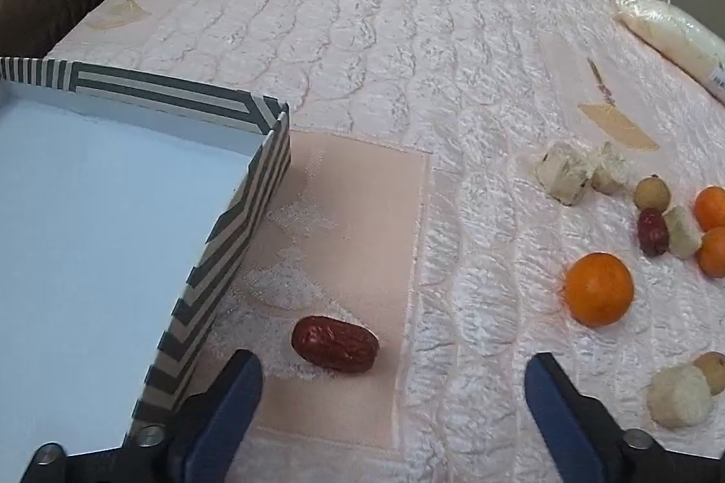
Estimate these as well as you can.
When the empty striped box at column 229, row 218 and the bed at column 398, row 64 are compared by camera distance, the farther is the bed.
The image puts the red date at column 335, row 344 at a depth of 4.9 inches.
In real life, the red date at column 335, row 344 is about 1.1 inches long.
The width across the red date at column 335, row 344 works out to 0.7 inches.
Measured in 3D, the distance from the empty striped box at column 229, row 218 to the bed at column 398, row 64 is 6.1 inches.
